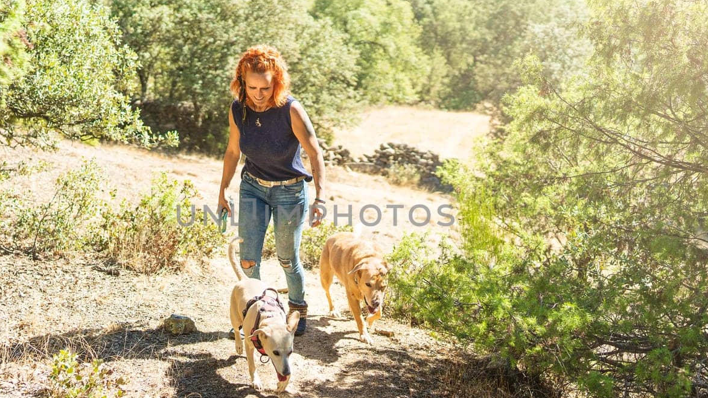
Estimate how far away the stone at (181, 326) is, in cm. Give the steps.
Edge pixels: (162, 326), (195, 323)
Real size ≈ 28.5 cm
Size in the image = √((195 - 162)² + (326 - 323)²) = 33 px
Focal length ≈ 590 px
Depth = focal length · real size / size in the image = 590 · 28.5 / 33 = 509.5 cm
